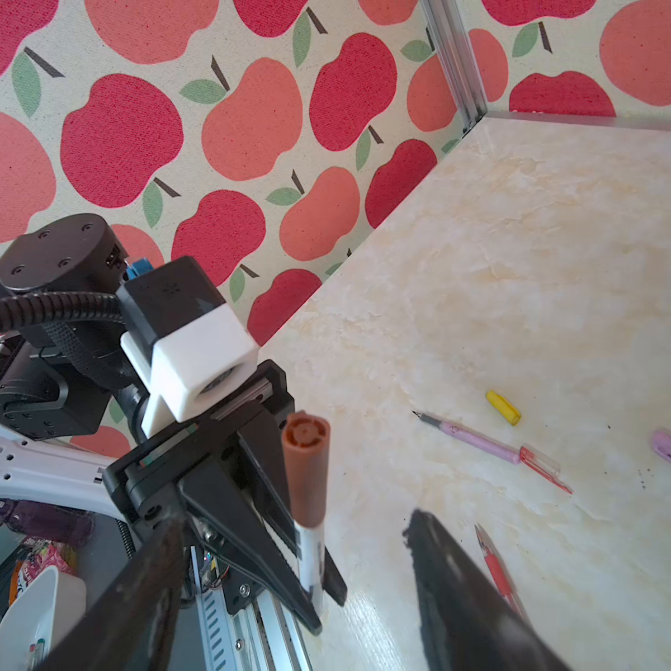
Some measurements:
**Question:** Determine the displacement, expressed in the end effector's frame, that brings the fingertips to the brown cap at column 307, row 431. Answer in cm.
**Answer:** 0.4 centimeters to the right, 2.4 centimeters up and 0.8 centimeters forward

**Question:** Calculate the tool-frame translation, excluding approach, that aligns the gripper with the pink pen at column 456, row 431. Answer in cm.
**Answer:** 18.2 centimeters to the right and 20.6 centimeters down

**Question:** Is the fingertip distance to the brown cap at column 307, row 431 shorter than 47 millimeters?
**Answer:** Yep

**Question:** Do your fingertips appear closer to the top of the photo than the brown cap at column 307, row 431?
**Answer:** Nope

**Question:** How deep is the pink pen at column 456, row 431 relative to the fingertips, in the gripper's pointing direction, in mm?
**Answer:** 257 millimeters

